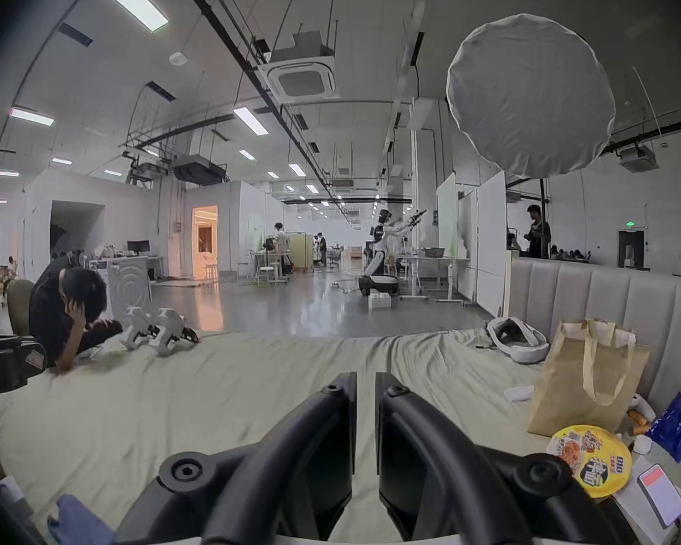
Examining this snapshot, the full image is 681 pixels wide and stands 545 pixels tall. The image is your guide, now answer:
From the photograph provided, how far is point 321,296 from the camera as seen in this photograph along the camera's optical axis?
14.653ft

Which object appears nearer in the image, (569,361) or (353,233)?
(569,361)

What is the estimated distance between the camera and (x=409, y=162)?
6.518 meters

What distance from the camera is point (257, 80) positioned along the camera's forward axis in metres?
2.958

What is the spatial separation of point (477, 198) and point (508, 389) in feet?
10.856

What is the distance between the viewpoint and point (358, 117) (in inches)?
232.53

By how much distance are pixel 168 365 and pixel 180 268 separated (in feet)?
24.319

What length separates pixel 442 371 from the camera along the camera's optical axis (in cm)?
67.8

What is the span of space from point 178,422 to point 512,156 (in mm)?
1626

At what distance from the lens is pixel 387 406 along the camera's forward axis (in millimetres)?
77

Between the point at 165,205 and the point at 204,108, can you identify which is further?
the point at 165,205

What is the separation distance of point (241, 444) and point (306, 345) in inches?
22.10

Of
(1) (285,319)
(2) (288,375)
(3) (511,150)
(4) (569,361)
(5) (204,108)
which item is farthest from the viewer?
(5) (204,108)

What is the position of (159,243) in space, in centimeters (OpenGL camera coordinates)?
(-553.7, 90.1, -605.3)

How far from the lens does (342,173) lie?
7312mm

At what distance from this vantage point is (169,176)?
5992mm

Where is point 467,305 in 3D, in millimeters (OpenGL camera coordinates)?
(1946, -513, -3343)

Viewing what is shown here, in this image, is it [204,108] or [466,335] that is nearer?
[466,335]

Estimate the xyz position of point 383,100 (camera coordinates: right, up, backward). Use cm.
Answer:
(97.0, 435.7, -505.1)

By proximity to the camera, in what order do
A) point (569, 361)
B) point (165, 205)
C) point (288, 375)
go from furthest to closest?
point (165, 205), point (288, 375), point (569, 361)

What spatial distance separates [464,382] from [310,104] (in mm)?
7135

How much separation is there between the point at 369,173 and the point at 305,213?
2.368m

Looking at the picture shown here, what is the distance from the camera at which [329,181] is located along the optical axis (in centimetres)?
719.5
